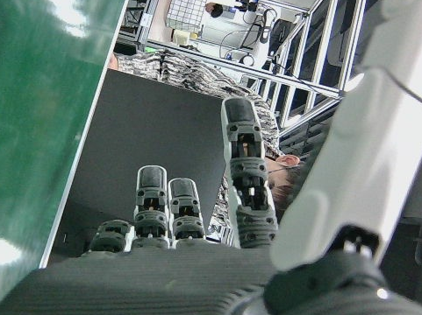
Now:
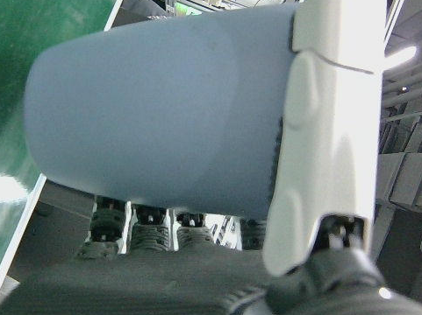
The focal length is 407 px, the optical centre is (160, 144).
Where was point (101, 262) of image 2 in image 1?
on the gripper
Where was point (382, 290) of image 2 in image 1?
on the gripper
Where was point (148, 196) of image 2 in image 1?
hidden
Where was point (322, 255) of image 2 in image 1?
on the gripper
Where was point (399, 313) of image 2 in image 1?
on the gripper
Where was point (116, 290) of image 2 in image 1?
on the gripper
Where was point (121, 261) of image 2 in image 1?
on the gripper
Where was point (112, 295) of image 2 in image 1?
on the gripper
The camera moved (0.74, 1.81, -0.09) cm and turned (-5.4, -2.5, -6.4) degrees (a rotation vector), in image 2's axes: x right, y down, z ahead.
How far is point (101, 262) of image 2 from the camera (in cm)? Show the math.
Match in image 1: it moves with the camera, so can't triangulate
Depth by eye ≈ 9.7 cm
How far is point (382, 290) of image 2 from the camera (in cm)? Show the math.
Match in image 1: it moves with the camera, so can't triangulate
Depth by eye ≈ 6.4 cm
